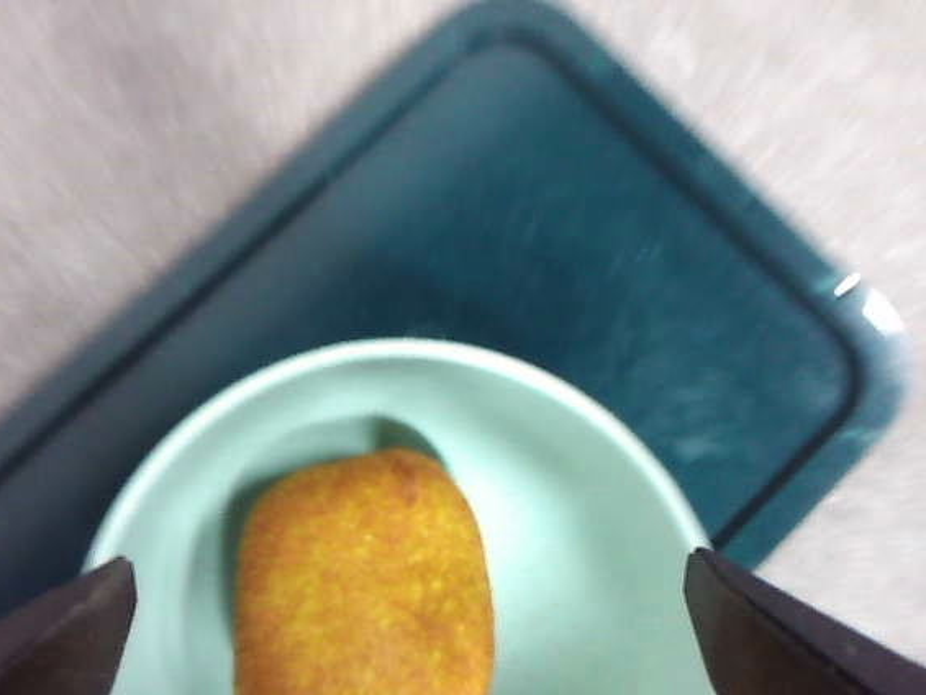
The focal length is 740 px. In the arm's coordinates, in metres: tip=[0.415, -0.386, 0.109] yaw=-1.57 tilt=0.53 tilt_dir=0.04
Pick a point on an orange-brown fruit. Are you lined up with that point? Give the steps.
Orange-brown fruit: at (364, 615)
Spot straight below the gripper: (422, 563)
Gap right in the image ≈ -0.012 m
Gap up in the image ≈ -0.009 m
Image right, in the arm's axes = (cos(yaw), sin(yaw)) = (cos(-1.57), sin(-1.57)) = (0.001, -1.000)
Image up, in the arm's axes = (-sin(yaw), cos(yaw)) = (1.000, 0.001)
Move = gap right × image right + gap up × image up = -0.012 × (0.001, -1.000) + (-0.009) × (1.000, 0.001) = (-0.009, 0.012) m
Target = tip + move = (0.415, -0.386) + (-0.009, 0.012) = (0.406, -0.374) m
Distance to move = √((-0.009)² + 0.012²) = 0.015 m
Lined up (within 0.02 m)? 0.015 < 0.02, so yes
